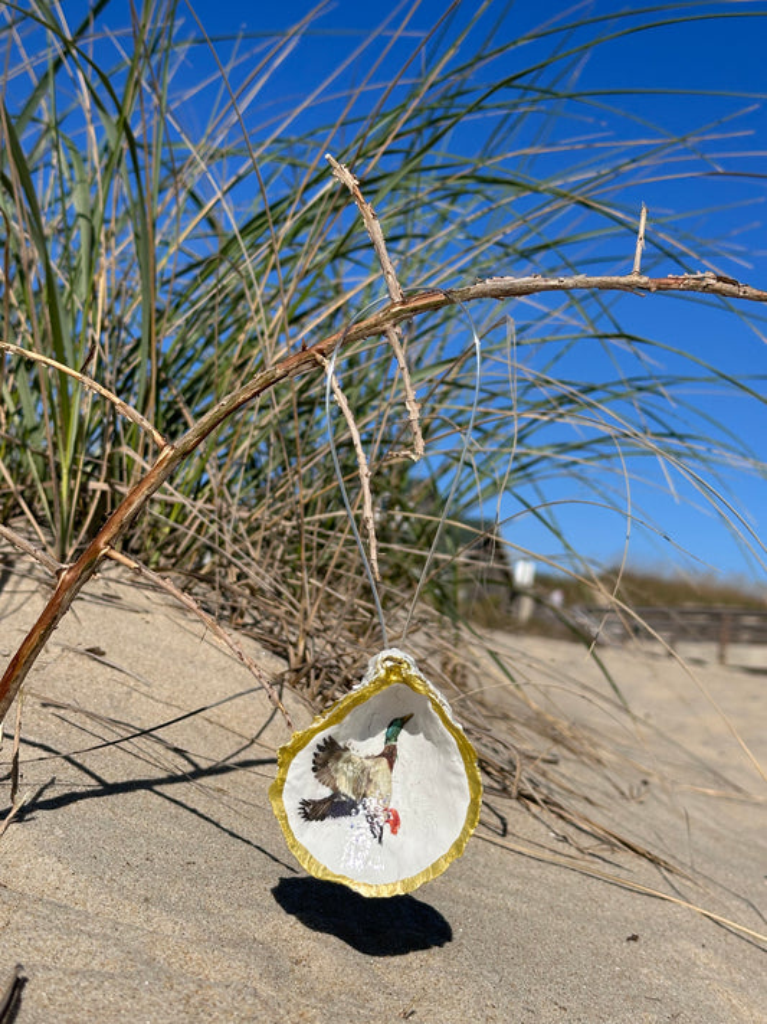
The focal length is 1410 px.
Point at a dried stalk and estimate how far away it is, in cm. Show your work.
Location: (207, 624)
Edges: (112, 548), (292, 723)
Span in the image = √((292 - 112)² + (723 - 548)²) = 251 px
Actual span ≈ 8.3 cm
Distance from the camera = focal length × actual span / span in the image = 1410 × 8.3 / 251 = 46.6 cm
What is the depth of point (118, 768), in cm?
59.5
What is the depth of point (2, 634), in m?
0.664
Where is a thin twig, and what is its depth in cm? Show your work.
Location: (395, 297)
Edges: (328, 153), (420, 455)
Span in the image = √((420 - 328)² + (455 - 153)²) = 316 px
Actual span ≈ 9.8 cm
Distance from the camera = focal length × actual span / span in the image = 1410 × 9.8 / 316 = 43.7 cm
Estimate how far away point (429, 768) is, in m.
0.494
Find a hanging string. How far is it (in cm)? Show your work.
Location: (452, 486)
Edges: (386, 295), (386, 647)
Span in the image = 647 - 295 = 352 px
Actual span ≈ 10.5 cm
Distance from the camera = focal length × actual span / span in the image = 1410 × 10.5 / 352 = 42.1 cm
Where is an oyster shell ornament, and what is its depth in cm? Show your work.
Location: (379, 784)
Edges: (350, 885), (410, 657)
Span in the image = √((410 - 350)² + (885 - 657)²) = 236 px
Actual span ≈ 8.2 cm
Distance from the camera = focal length × actual span / span in the image = 1410 × 8.2 / 236 = 49.0 cm
